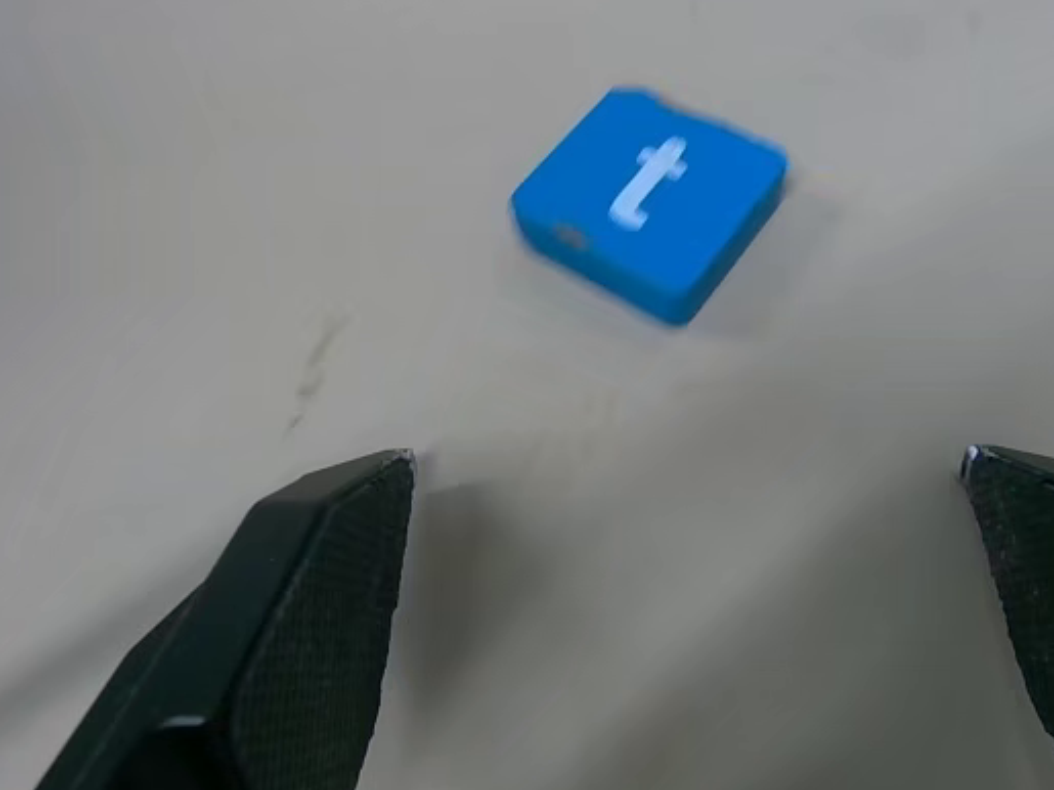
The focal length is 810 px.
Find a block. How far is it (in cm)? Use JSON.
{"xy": [651, 195], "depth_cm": 11.3}
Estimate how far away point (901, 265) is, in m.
0.120
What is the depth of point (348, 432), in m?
0.111
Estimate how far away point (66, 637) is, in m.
0.100
